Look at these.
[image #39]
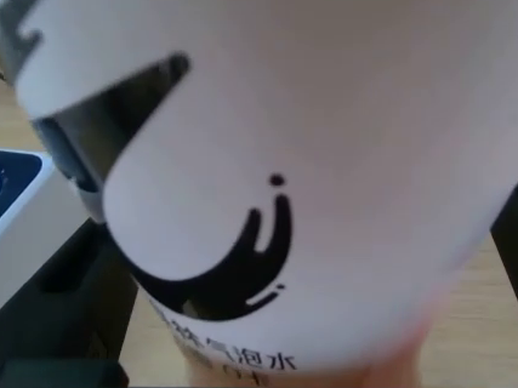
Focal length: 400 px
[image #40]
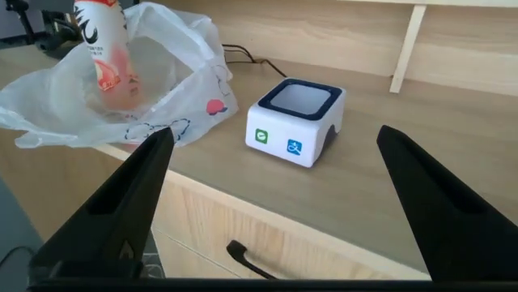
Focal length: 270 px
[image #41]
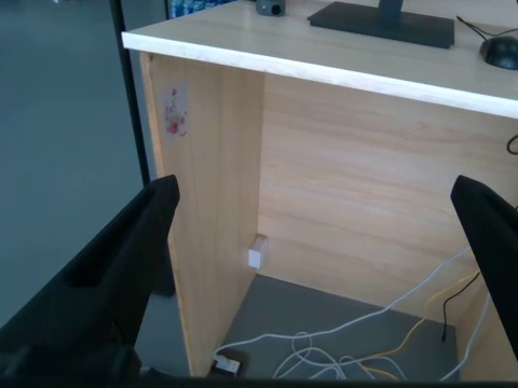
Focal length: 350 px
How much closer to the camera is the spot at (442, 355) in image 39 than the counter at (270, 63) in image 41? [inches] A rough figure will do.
10
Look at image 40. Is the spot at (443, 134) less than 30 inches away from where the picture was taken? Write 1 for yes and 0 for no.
1
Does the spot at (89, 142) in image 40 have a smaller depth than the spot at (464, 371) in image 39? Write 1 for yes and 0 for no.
0
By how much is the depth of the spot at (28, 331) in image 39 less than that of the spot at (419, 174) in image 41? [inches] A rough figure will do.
32
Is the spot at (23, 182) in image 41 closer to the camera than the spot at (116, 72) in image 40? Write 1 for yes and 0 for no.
0
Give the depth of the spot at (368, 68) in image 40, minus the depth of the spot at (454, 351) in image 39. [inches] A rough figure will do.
19
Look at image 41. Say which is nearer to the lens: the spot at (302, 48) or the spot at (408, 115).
spot at (302, 48)
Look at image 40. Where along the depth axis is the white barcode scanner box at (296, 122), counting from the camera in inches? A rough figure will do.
12
